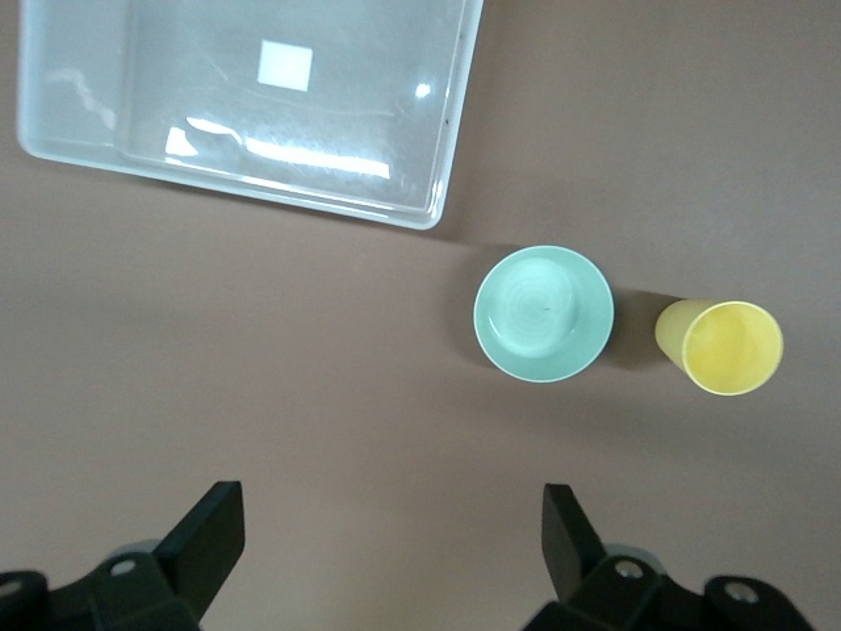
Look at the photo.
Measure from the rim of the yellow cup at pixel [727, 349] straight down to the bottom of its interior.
70mm
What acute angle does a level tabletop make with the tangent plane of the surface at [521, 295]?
1 deg
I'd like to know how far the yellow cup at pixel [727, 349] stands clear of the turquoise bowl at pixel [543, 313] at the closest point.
46mm
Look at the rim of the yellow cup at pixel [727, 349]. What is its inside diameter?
71mm
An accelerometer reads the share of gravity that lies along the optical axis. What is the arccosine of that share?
10 deg
